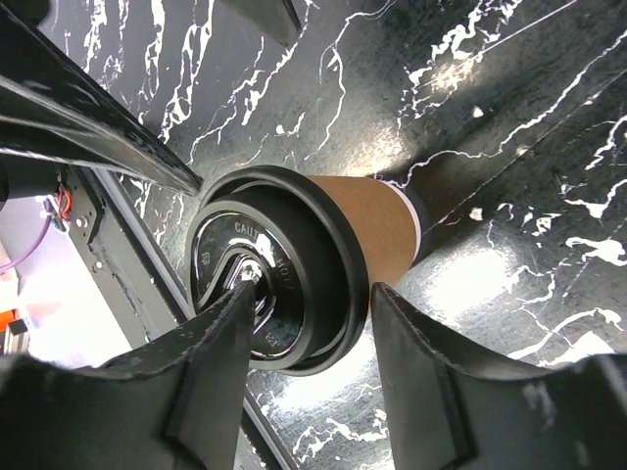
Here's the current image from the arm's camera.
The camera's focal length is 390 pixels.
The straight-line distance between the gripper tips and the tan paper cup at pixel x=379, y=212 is 4.8 centimeters.
